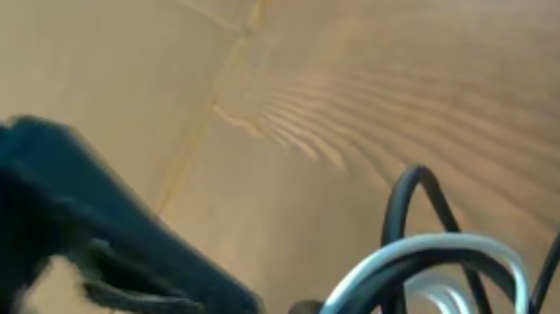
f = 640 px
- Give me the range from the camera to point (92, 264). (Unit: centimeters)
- 19.1 cm
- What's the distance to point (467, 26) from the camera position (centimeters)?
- 44.6 cm
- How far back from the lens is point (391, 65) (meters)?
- 0.521 m
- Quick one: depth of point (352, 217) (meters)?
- 0.466 m
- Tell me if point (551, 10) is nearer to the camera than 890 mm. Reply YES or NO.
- YES
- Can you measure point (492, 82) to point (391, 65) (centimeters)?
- 13.8 cm
